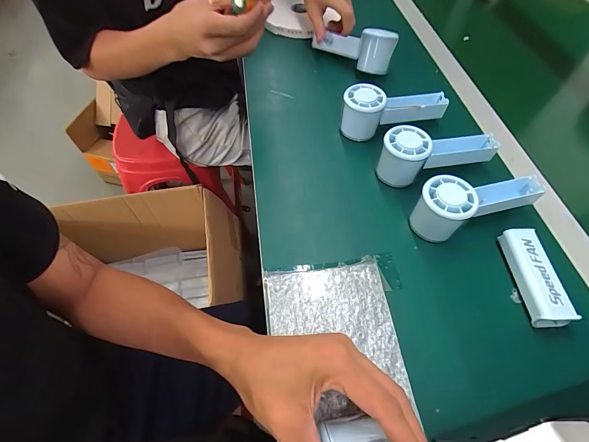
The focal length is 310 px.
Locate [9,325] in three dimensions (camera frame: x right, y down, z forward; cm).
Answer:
(-31.2, 11.4, 34.3)

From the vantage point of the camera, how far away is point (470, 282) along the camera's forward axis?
354 millimetres

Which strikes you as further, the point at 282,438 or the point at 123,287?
the point at 123,287

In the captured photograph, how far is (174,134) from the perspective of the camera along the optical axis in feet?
2.334

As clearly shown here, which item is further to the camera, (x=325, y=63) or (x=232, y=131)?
(x=232, y=131)

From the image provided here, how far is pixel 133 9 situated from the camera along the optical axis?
510 millimetres

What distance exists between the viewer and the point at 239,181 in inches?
53.33

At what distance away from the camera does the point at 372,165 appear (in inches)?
17.41

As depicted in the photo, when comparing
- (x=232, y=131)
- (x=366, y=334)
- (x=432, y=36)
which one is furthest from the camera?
(x=432, y=36)

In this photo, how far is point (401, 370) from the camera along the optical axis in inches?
11.44

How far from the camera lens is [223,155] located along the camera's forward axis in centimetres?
75.9

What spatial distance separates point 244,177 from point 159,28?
37.85 inches

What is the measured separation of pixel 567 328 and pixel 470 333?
87 millimetres

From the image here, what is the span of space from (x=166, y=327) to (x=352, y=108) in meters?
0.345

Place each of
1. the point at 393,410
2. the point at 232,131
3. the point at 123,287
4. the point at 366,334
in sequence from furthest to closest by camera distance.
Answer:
the point at 232,131, the point at 123,287, the point at 366,334, the point at 393,410

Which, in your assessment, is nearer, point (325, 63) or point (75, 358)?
point (75, 358)

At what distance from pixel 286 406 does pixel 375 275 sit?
171 millimetres

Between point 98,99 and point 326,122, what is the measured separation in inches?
43.48

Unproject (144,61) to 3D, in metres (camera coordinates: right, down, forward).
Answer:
(-0.221, -0.234, 0.461)

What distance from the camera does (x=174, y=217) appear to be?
0.860m

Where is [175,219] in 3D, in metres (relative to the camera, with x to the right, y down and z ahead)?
(-0.328, -0.003, 0.864)

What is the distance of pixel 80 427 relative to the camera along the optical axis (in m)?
0.345

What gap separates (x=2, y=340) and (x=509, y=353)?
0.536m
